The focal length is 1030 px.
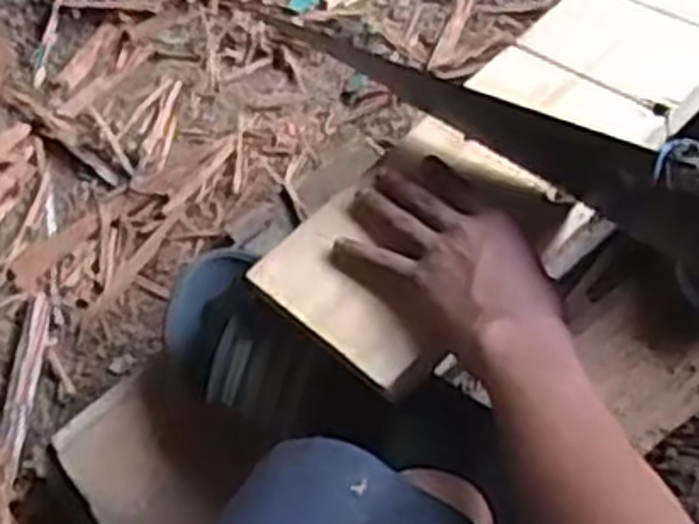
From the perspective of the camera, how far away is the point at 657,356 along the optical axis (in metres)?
0.666

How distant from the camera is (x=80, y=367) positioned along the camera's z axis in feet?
2.571

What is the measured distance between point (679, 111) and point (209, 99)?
0.399 m

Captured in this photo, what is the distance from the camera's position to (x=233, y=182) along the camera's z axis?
812 millimetres

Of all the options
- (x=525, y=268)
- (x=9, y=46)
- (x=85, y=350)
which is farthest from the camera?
(x=9, y=46)

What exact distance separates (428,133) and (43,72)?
389 millimetres

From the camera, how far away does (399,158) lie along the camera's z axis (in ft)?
2.112

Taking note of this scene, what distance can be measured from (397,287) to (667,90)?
21.1cm

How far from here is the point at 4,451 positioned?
76.0cm

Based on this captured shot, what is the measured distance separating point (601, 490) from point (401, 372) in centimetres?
17.7

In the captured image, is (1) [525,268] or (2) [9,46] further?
(2) [9,46]

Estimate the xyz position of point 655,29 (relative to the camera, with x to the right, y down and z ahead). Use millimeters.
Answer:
(201, -152, 652)

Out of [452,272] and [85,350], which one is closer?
[452,272]

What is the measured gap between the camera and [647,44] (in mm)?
645

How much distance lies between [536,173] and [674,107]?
3.88 inches

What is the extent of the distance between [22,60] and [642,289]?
55.0 centimetres

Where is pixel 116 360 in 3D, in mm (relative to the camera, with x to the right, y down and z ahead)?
(-169, 70, 784)

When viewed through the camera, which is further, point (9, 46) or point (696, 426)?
point (9, 46)

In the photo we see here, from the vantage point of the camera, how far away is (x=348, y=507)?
455mm

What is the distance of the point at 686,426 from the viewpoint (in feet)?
2.249

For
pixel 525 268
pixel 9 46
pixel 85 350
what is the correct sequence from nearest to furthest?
pixel 525 268, pixel 85 350, pixel 9 46

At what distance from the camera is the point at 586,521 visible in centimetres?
39.9

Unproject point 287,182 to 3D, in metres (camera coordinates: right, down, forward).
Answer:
(-0.047, -0.062, 0.797)
